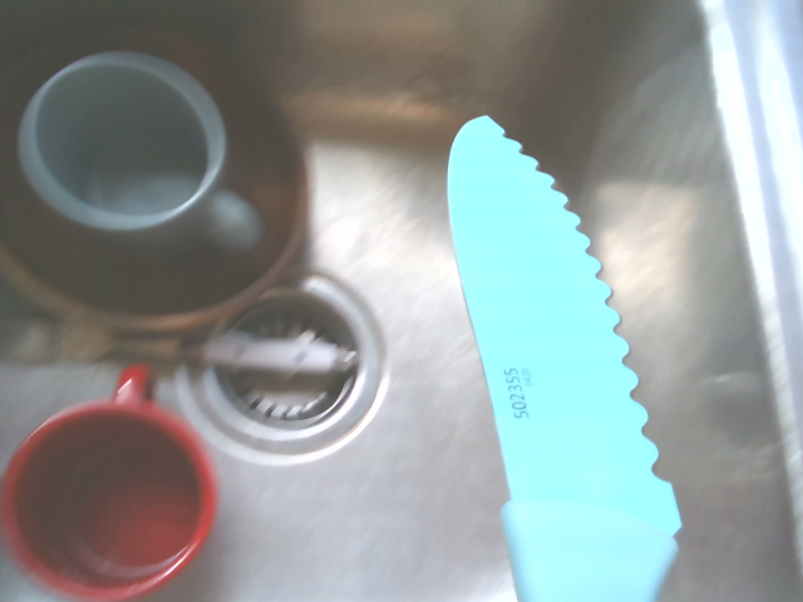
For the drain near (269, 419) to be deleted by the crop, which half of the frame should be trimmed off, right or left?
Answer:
left
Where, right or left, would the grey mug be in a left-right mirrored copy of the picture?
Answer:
right
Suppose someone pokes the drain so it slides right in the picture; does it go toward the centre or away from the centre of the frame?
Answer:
toward the centre
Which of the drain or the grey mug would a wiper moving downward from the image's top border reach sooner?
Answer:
the grey mug
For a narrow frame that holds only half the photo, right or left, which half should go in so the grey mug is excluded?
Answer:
right
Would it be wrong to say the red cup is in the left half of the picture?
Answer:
no
